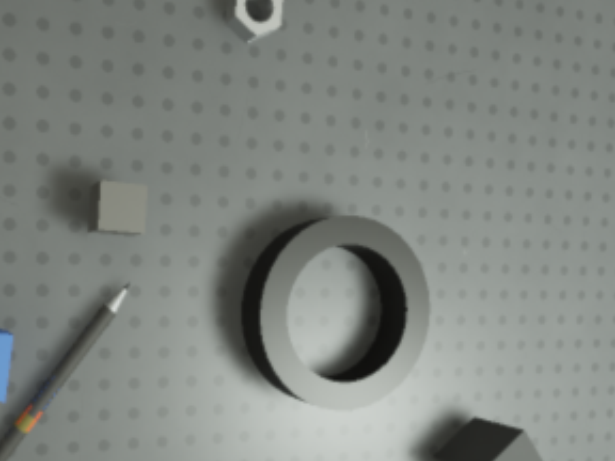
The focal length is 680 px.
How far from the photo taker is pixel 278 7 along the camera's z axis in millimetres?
381

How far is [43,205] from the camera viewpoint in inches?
12.77

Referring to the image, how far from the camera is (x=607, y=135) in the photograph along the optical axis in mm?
517

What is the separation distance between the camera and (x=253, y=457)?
0.375 m

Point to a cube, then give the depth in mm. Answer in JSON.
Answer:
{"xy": [118, 208], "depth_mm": 321}

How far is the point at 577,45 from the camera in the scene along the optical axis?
1.659ft

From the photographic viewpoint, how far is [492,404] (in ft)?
1.516

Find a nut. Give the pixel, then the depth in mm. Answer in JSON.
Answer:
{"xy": [265, 5], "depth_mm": 386}

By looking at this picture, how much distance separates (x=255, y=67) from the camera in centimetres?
38.8

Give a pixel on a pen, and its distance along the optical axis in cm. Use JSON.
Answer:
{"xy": [45, 393], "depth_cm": 31.0}
